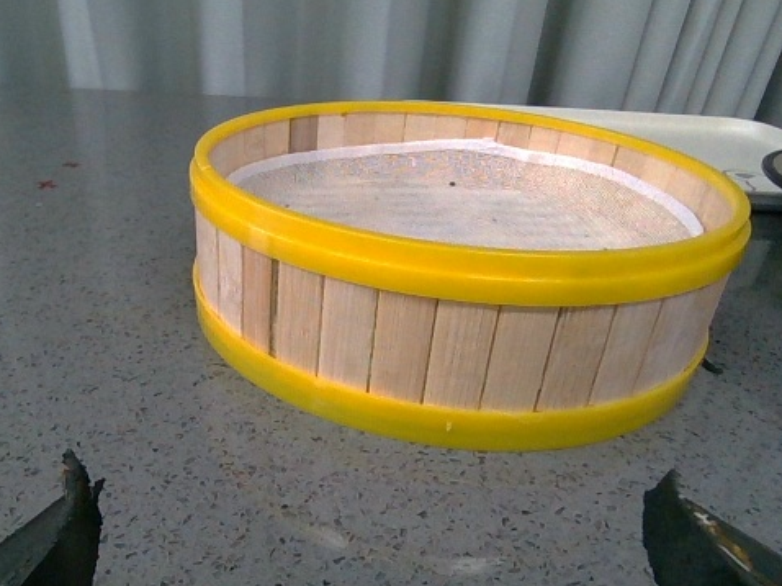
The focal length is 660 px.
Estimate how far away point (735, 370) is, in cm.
26.4
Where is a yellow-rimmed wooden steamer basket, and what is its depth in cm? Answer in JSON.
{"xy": [440, 342], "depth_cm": 19.5}
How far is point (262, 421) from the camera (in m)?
0.22
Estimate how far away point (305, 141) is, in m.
0.35
